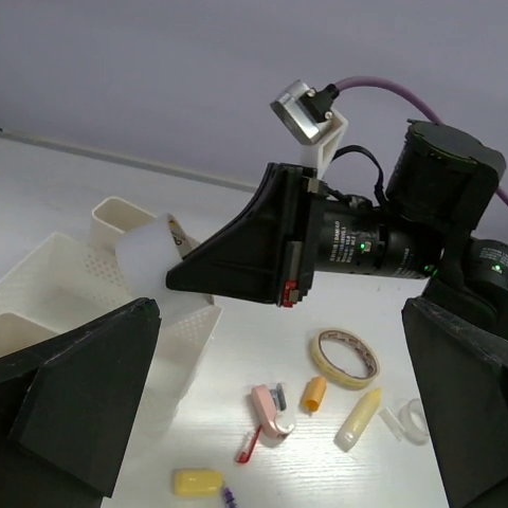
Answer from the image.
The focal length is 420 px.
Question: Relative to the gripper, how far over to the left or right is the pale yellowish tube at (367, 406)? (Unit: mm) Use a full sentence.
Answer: I need to move sideways to line up with the pale yellowish tube at (367, 406), and the move is 100 mm to the right.

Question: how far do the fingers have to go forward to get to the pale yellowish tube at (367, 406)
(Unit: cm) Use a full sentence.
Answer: Ignoring sideways offset, the pale yellowish tube at (367, 406) is ahead of the fingertips along the gripper's pointing direction by 11 cm.

